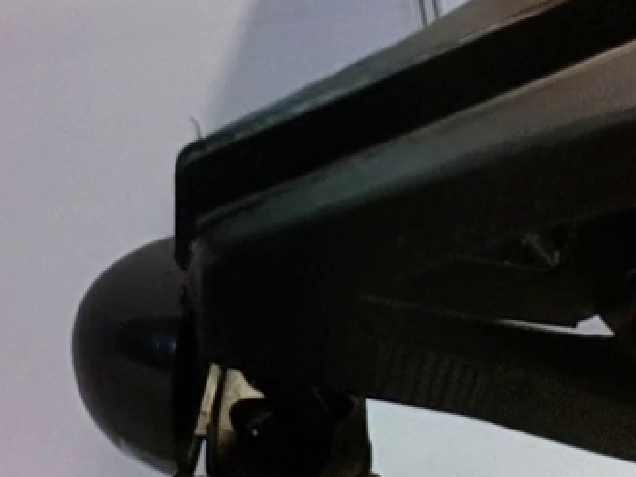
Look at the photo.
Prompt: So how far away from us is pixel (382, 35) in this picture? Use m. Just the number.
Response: 0.855

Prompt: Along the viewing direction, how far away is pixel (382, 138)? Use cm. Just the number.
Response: 7.5

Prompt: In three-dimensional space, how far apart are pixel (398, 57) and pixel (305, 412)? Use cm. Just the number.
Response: 4.3

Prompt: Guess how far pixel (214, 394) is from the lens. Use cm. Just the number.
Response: 7.4

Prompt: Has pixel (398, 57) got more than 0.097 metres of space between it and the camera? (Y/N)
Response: N

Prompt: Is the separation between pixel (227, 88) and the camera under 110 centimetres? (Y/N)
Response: Y

